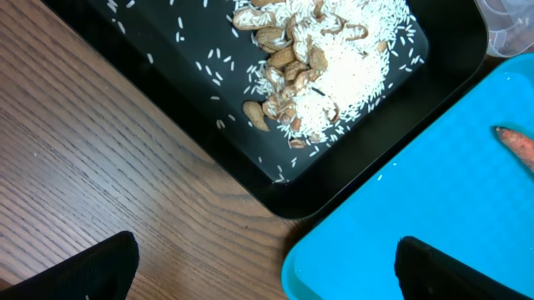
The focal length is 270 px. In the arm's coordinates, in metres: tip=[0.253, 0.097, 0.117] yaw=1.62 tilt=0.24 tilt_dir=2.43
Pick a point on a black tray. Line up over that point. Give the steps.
Black tray: at (178, 90)
Spot straight below the gripper: (240, 152)
Gap right in the image ≈ -0.042 m
Gap up in the image ≈ 0.046 m
Image right, in the arm's axes = (cos(yaw), sin(yaw)) = (cos(1.62), sin(1.62)) = (-0.049, 0.999)
Image up, in the arm's axes = (-sin(yaw), cos(yaw)) = (-0.999, -0.049)
Move = gap right · image right + gap up · image up = -0.042 · (-0.049, 0.999) + 0.046 · (-0.999, -0.049) = (-0.044, -0.044) m
Goal = tip + move = (0.253, 0.097) + (-0.044, -0.044) = (0.209, 0.053) m
Length of the move = √((-0.044)² + (-0.044)²) = 0.062 m
Lined up already (within 0.02 m)? 0.062 ≥ 0.02, so no
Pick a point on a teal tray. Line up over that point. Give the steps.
Teal tray: at (447, 196)
Spot straight below the gripper: (240, 152)
Gap right in the image ≈ 0.198 m
Gap up in the image ≈ -0.052 m
Image right, in the arm's axes = (cos(yaw), sin(yaw)) = (cos(1.62), sin(1.62)) = (-0.049, 0.999)
Image up, in the arm's axes = (-sin(yaw), cos(yaw)) = (-0.999, -0.049)
Move = gap right · image right + gap up · image up = 0.198 · (-0.049, 0.999) + (-0.052) · (-0.999, -0.049) = (0.042, 0.200) m
Goal = tip + move = (0.253, 0.097) + (0.042, 0.200) = (0.295, 0.297) m
Length of the move = √(0.042² + 0.200²) = 0.204 m
Lined up already (within 0.02 m)? 0.204 ≥ 0.02, so no
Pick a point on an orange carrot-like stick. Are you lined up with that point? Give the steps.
Orange carrot-like stick: at (516, 141)
Spot straight below the gripper: (240, 152)
Gap right in the image ≈ 0.240 m
Gap up in the image ≈ 0.005 m
Image right, in the arm's axes = (cos(yaw), sin(yaw)) = (cos(1.62), sin(1.62)) = (-0.049, 0.999)
Image up, in the arm's axes = (-sin(yaw), cos(yaw)) = (-0.999, -0.049)
Move = gap right · image right + gap up · image up = 0.240 · (-0.049, 0.999) + 0.005 · (-0.999, -0.049) = (-0.017, 0.240) m
Goal = tip + move = (0.253, 0.097) + (-0.017, 0.240) = (0.236, 0.337) m
Length of the move = √((-0.017)² + 0.240²) = 0.241 m
Lined up (within 0.02 m)? 0.241 ≥ 0.02, so no
